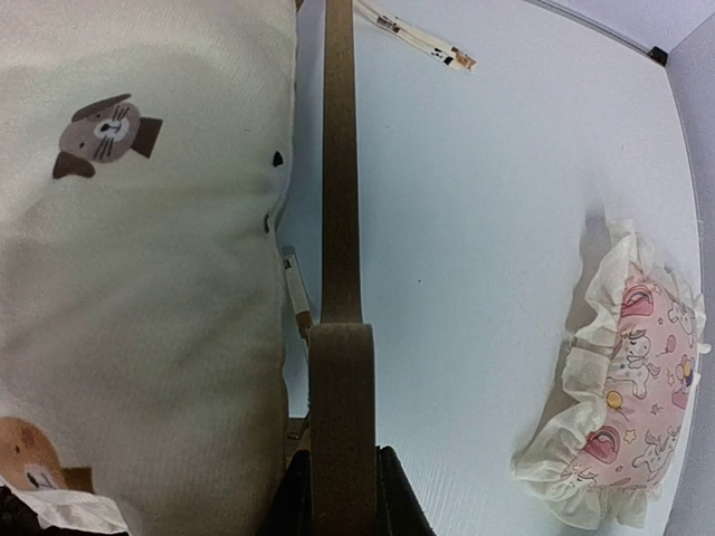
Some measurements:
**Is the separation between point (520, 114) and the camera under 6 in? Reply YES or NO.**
NO

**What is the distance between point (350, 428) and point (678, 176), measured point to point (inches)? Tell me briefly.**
About 20.6 in.

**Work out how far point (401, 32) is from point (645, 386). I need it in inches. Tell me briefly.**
16.0 in or so.

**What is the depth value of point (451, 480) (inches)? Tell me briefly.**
10.8 in.

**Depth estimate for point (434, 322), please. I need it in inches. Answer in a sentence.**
It's 11.7 in away.

